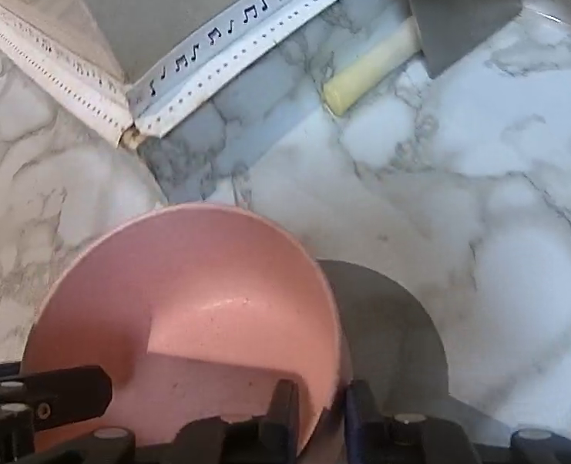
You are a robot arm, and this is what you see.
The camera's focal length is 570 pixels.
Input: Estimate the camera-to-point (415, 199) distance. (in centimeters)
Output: 26.5cm.
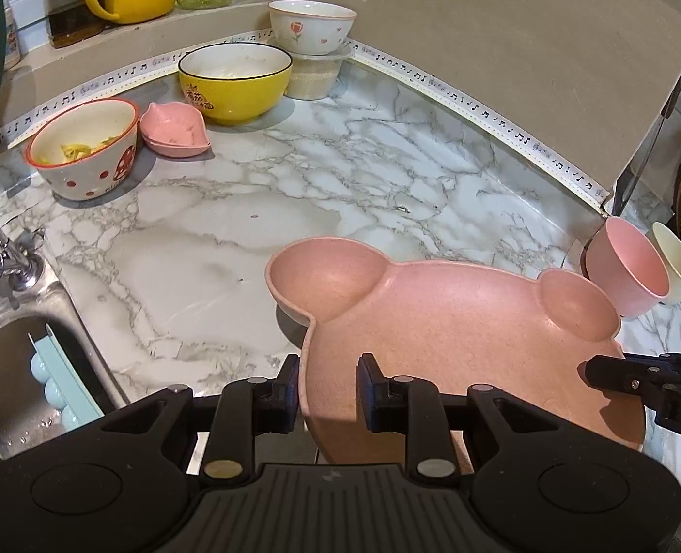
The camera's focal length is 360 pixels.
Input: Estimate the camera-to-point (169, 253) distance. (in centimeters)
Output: 26.5cm.
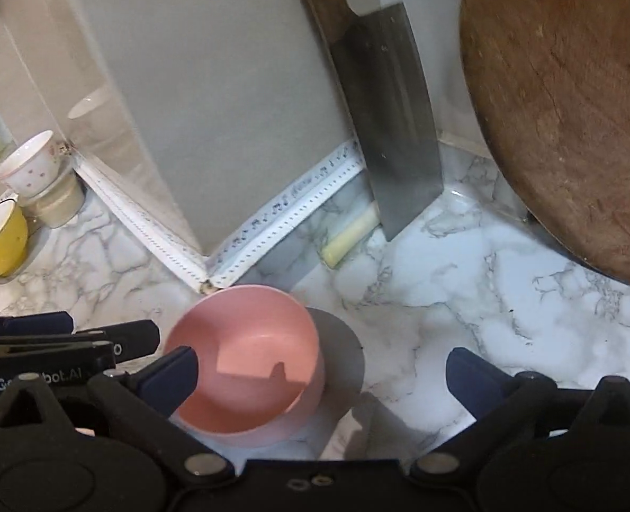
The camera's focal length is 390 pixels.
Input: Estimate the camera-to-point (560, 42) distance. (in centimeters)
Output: 16.5cm.
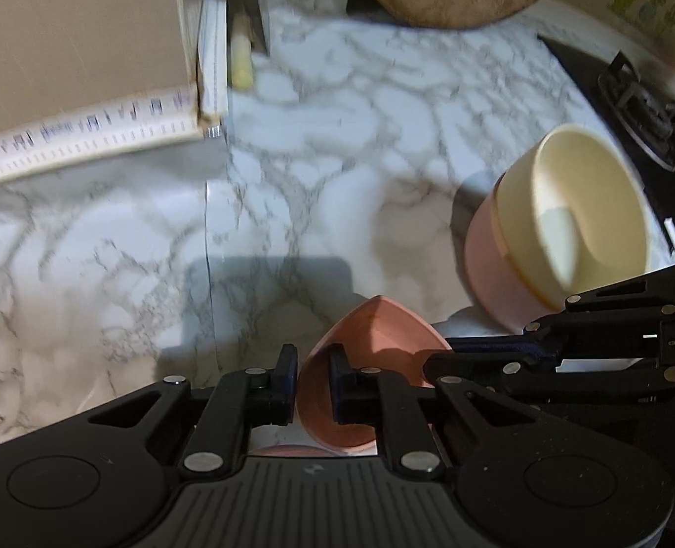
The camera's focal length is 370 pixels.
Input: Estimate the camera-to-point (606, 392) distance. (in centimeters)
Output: 9.0cm.
